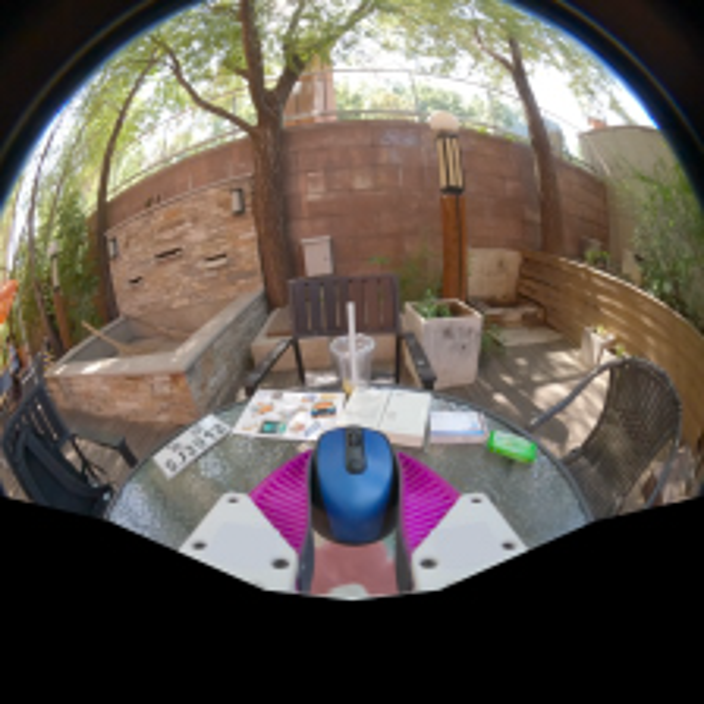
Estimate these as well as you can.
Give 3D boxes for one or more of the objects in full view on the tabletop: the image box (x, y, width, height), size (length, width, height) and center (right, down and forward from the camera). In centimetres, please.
1. green plastic package: [487, 431, 50, 31], [9.3, 4.2, 2.2], [26.7, 16.1, 38.3] cm

